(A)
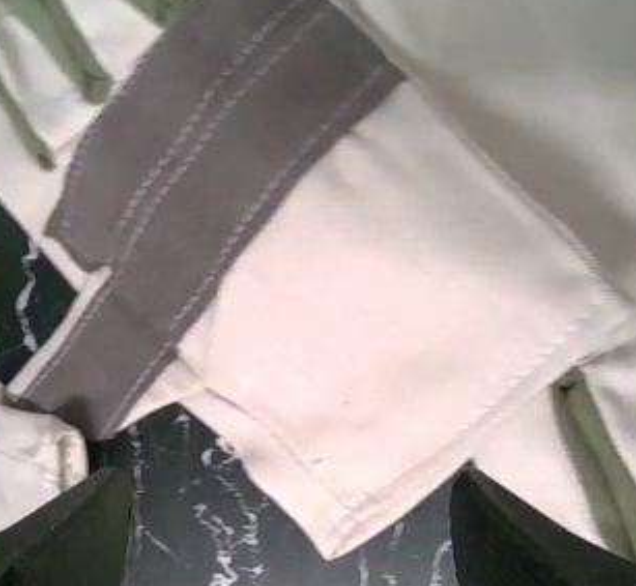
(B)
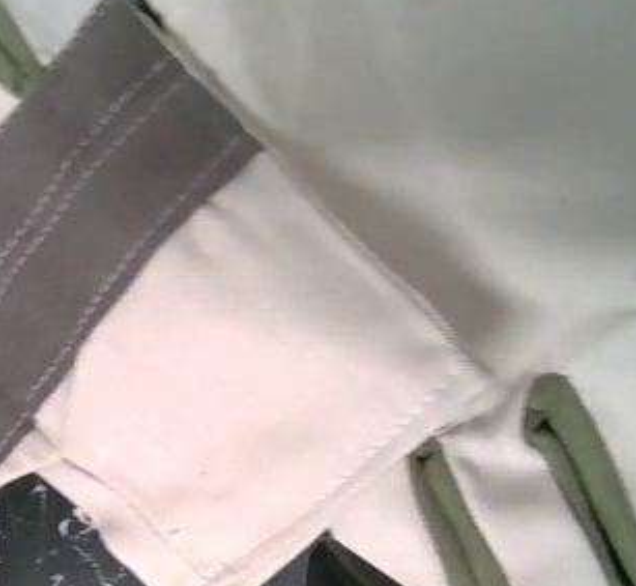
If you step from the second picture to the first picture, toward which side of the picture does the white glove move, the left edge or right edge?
right edge

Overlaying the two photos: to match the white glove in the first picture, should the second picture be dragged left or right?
right

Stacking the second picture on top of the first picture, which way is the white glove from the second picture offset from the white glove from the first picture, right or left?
left

